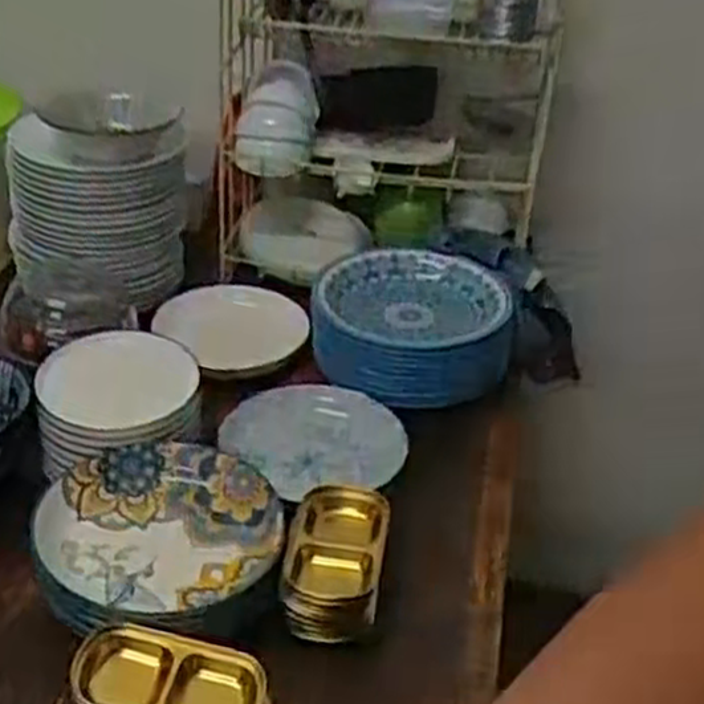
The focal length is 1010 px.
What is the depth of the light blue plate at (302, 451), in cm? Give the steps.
Opposite edges: (223, 450), (399, 419)
Actual span ≈ 20.1 cm
Span in pixels = √((399 − 223)² + (450 − 419)²) = 179 px
Distance from the camera = focal length × actual span ÷ span in pixels = 1010 × 20.1 ÷ 179 = 113.4 cm
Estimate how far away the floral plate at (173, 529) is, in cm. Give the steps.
Opposite edges: (31, 529), (285, 529)
Actual span ≈ 24.2 cm
Span in pixels = 285 − 31 = 254 px
Distance from the camera = focal length × actual span ÷ span in pixels = 1010 × 24.2 ÷ 254 = 96.2 cm
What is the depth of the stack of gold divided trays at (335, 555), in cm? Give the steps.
Opposite edges: (342, 485), (319, 644)
Actual span ≈ 15.1 cm
Span in pixels = √((342 − 319)² + (644 − 485)²) = 161 px
Distance from the camera = focal length × actual span ÷ span in pixels = 1010 × 15.1 ÷ 161 = 94.7 cm
